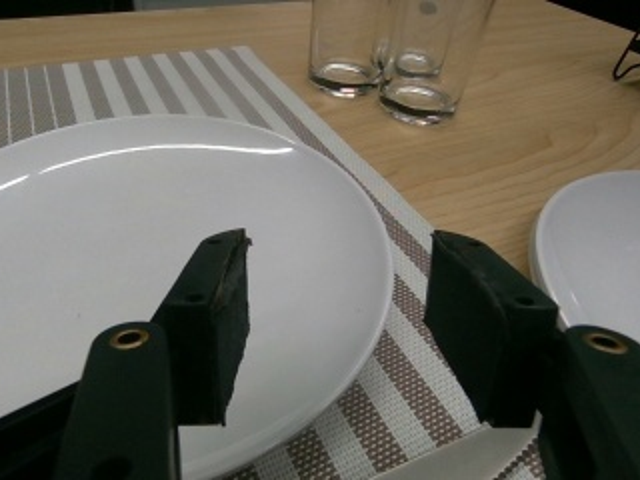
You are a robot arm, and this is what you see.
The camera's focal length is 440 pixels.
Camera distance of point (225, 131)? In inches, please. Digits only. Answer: 11.3
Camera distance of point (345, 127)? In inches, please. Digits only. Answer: 13.9
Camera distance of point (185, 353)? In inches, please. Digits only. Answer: 2.8
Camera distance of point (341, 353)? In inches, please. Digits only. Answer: 7.2
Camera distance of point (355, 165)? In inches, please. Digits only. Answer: 12.5
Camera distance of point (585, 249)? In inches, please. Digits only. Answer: 10.2
